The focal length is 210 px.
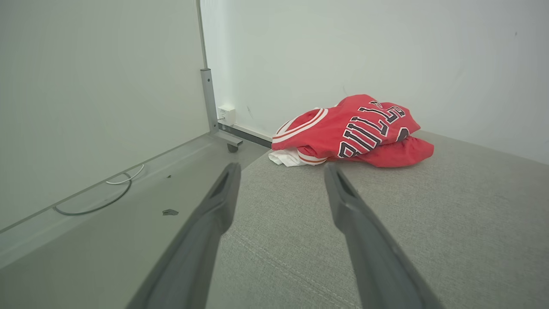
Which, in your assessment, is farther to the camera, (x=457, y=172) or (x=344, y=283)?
(x=457, y=172)

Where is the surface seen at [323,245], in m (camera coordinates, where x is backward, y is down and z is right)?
(-0.260, 0.104, 0.061)

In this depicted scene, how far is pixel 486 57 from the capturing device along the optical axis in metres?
0.52

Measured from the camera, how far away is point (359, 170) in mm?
355

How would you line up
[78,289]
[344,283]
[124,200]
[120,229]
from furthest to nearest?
[124,200] → [120,229] → [78,289] → [344,283]

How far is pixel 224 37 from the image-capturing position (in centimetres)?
94.4

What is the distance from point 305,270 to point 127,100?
0.80m

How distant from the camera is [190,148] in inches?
41.13

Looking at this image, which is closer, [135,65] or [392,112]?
[392,112]

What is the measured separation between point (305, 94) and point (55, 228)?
3.273 feet

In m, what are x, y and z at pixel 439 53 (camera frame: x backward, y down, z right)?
(-0.569, -0.316, 0.471)

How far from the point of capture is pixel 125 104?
703mm

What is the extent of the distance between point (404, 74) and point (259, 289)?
2.376 feet

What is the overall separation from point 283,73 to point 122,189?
81.2 cm

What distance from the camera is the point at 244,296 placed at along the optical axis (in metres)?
0.23

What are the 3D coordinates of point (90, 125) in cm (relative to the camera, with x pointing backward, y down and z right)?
(-64.1, -12.2, -59.5)

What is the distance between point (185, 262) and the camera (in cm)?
6.1

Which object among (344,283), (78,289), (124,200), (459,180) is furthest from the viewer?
(124,200)

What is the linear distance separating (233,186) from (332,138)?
0.856 feet

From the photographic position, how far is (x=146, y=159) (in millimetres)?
834

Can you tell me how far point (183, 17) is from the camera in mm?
750

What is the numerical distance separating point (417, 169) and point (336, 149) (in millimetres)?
156
